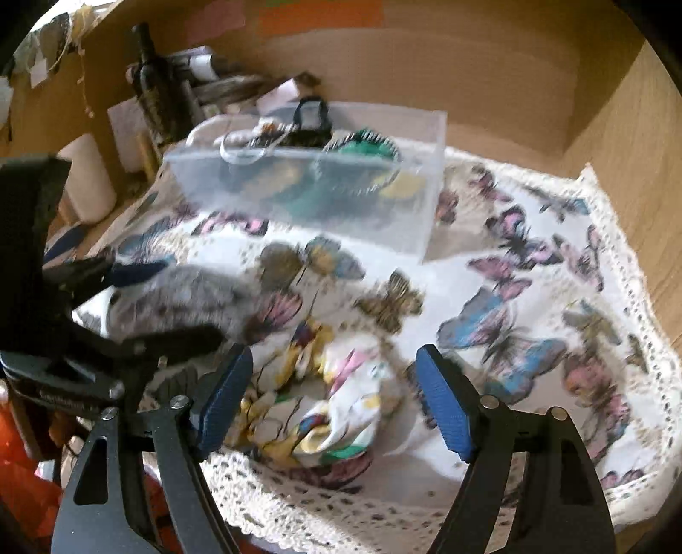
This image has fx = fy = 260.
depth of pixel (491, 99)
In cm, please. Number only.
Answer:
27.2
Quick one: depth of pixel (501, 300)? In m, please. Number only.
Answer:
0.156
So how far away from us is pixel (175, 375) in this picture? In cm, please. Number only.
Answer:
13.0
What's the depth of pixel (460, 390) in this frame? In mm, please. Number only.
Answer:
75
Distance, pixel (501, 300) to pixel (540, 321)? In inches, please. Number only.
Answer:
1.3
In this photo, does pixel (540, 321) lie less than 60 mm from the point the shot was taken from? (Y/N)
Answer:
N.
